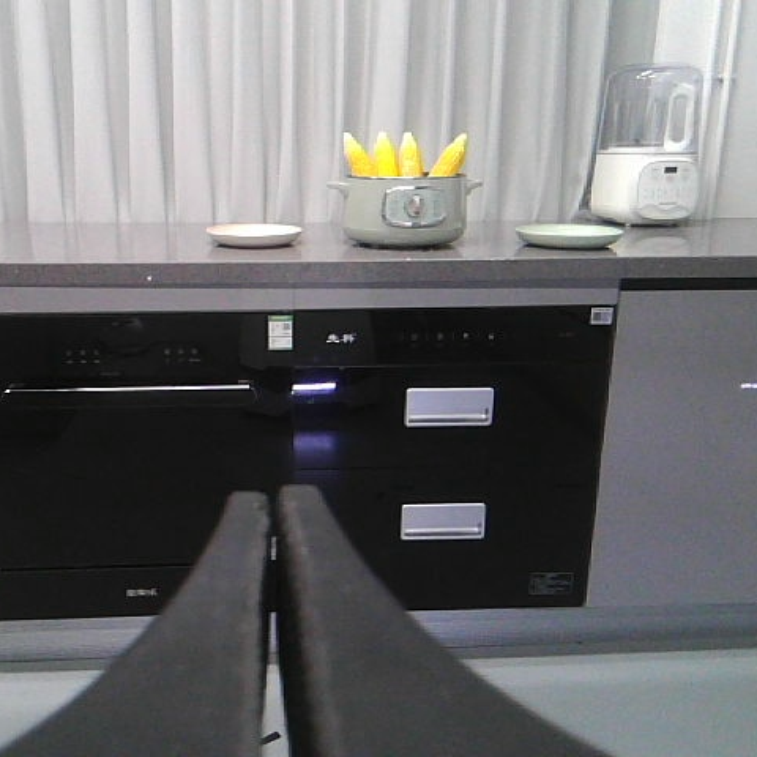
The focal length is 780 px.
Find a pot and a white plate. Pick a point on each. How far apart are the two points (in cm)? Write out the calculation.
Pot: pixel (406, 212), depth ≈ 142.7 cm
White plate: pixel (237, 235), depth ≈ 148.9 cm
Offset in the image plane ≈ 31.2 cm
Depth offset = 148.9 − 142.7 = 6.2 cm
Distance = √(offset in the image plane² + depth offset²) = √(31.2² + 6.2²) = 31.8 cm
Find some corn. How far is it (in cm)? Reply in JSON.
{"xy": [451, 158], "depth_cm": 152.8}
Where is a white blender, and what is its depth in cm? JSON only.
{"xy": [644, 182], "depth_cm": 175.8}
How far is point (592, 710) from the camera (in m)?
1.450
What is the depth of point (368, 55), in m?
1.876
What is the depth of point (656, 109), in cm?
180.1
